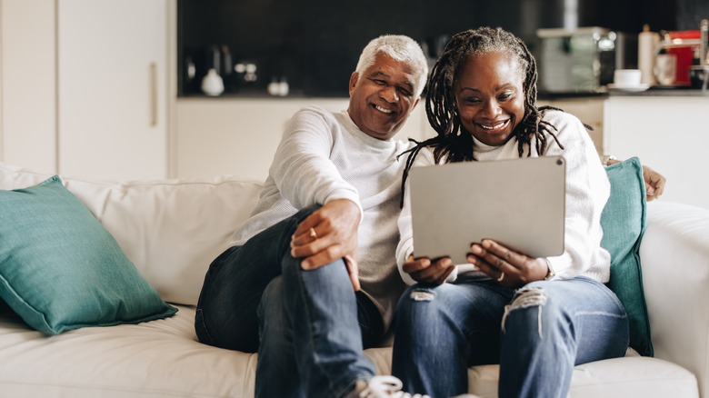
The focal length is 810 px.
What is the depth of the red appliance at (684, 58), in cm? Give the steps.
Edges: (683, 30), (683, 85)
Actual size: about 28.6 cm
Size in the image = 85 - 30 = 55 px
Distance = focal length * actual size / size in the image = 810 * 28.6 / 55 = 421.2 cm
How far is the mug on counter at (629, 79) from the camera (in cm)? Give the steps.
Edges: (613, 78), (641, 78)
Actual size: about 12.9 cm
Size in the image = 641 - 613 = 28 px
Distance = focal length * actual size / size in the image = 810 * 12.9 / 28 = 373.2 cm
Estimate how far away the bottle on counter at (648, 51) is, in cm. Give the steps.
Edges: (648, 25), (648, 86)
Actual size: about 32.6 cm
Size in the image = 86 - 25 = 61 px
Distance = focal length * actual size / size in the image = 810 * 32.6 / 61 = 432.9 cm
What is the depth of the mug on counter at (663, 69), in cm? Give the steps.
Edges: (665, 53), (665, 85)
Actual size: about 16.5 cm
Size in the image = 85 - 53 = 32 px
Distance = focal length * actual size / size in the image = 810 * 16.5 / 32 = 417.7 cm
